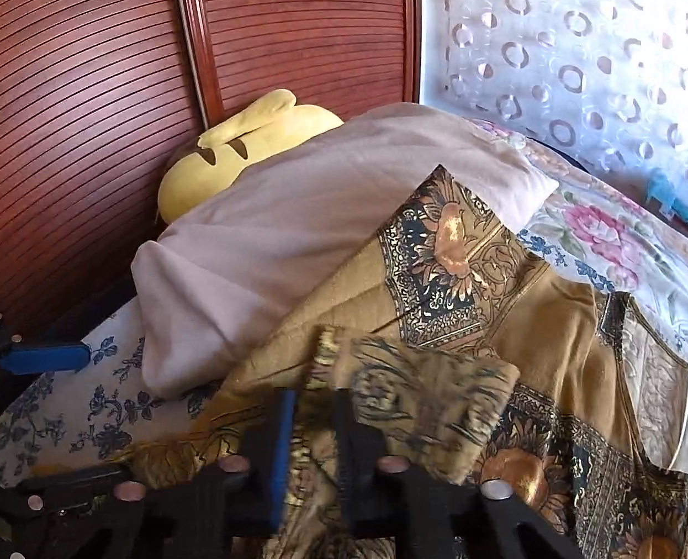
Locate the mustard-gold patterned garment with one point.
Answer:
(430, 406)

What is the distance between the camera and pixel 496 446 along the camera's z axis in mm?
135

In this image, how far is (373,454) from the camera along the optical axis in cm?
7.9

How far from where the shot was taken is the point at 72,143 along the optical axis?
16.20 inches

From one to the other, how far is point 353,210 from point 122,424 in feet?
0.587

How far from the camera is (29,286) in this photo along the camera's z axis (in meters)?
0.437

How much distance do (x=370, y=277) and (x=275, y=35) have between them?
671 millimetres

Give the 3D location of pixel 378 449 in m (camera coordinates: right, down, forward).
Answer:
(0.010, 0.044, 0.082)

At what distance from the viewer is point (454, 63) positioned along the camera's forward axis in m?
1.544

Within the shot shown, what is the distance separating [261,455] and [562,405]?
6.11 inches

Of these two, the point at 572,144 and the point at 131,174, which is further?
the point at 572,144

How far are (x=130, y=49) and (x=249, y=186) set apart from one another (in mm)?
489

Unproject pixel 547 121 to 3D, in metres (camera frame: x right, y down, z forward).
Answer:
(1.044, -0.822, 1.373)

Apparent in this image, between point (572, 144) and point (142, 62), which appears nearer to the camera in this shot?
point (142, 62)

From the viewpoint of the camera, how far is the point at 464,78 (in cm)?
156.4

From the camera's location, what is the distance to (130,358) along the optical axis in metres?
0.173

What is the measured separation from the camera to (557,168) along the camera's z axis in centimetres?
90.9

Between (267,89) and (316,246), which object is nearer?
(316,246)
